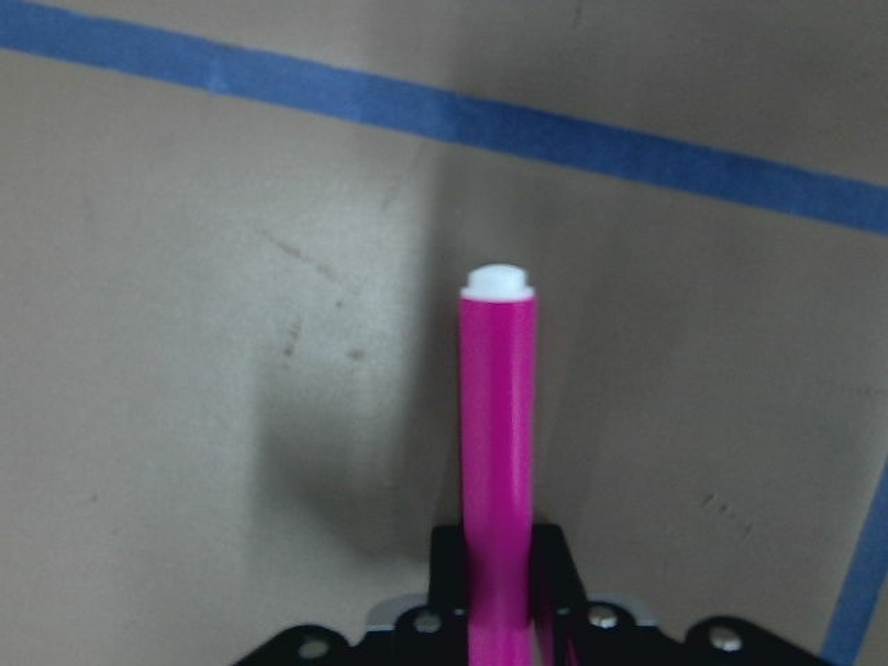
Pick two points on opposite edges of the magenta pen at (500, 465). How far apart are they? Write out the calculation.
Physical size ≈ 1.5 cm
Opposite edges: (462, 465), (530, 465)
Size in the image = 530 − 462 = 68 px
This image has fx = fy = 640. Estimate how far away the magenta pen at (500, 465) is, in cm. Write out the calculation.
Distance from the camera = focal length × physical size / size in the image = 640 × 1.5 / 68 = 14.1 cm
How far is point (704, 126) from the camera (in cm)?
13.7
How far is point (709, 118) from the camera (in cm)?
13.7
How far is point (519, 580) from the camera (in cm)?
14.5
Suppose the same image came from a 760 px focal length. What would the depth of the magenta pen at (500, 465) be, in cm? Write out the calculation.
Distance from the camera = focal length × physical size / size in the image = 760 × 1.5 / 68 = 16.8 cm
